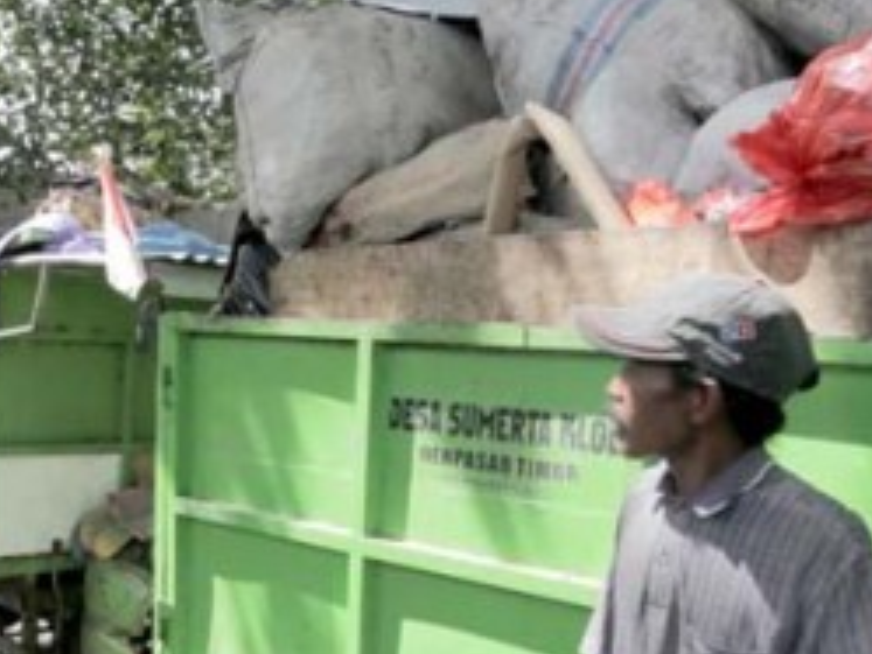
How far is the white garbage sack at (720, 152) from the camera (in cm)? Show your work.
Opposite edges: (677, 190), (795, 78)
Actual size: about 33.0 cm
Size in pixels = sqrt((795 - 677)^2 + (190 - 78)^2) = 163 px
Focal length: about 1320 px
Depth = focal length * actual size / size in pixels = 1320 * 33.0 / 163 = 267.2 cm
